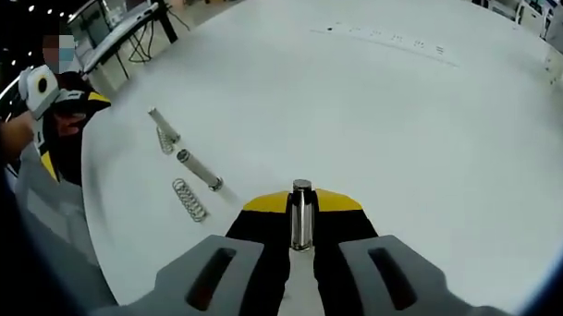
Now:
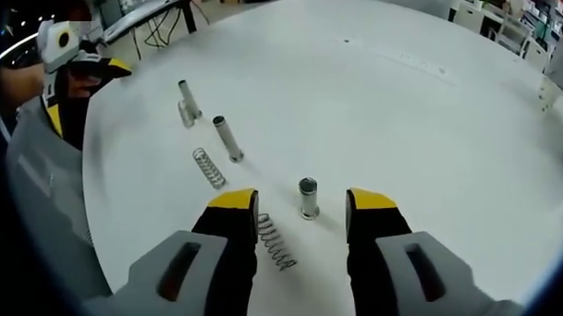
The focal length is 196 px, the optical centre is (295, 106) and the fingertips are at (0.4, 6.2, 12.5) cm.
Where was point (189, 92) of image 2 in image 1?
[162, 119]
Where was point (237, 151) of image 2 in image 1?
[214, 180]
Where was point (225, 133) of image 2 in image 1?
[195, 166]
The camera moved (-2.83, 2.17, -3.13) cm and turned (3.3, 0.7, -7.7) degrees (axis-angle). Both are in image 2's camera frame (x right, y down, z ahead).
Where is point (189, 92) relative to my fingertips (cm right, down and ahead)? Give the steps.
Match in image 1: (162, 119)
Lens distortion: too large to triangulate
Depth: about 22.6 cm
Right of the camera: about -13.7 cm
Down from the camera: about -1.8 cm
From the fingertips = (right, down, depth) - fingertips = (-13.7, -1.8, 22.6) - (0.4, 6.2, 12.5) = (-14.1, -8.0, 10.1) cm
Between the fingers? no
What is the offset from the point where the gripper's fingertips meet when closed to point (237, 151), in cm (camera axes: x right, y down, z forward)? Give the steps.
Match in image 1: (214, 180)
Lens distortion: too large to triangulate
Depth: about 18.8 cm
Right of the camera: about -5.9 cm
Down from the camera: about 4.5 cm
From the fingertips = (right, down, depth) - fingertips = (-5.9, 4.5, 18.8) - (0.4, 6.2, 12.5) = (-6.3, -1.7, 6.3) cm
Between the fingers? no
